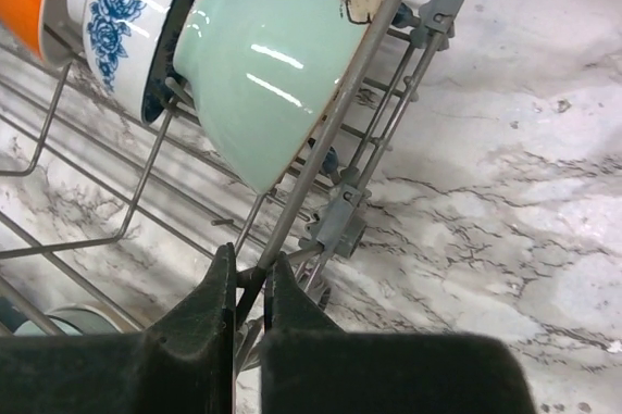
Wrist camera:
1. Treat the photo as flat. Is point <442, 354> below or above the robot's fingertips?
In the photo, point <442, 354> is below the robot's fingertips.
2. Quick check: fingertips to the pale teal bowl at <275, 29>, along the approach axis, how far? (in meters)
Close to 0.066m.
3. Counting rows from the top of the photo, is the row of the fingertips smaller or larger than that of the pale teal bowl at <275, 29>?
The row number is larger for the fingertips.
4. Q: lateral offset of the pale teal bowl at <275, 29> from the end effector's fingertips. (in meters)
0.006m right, approximately.
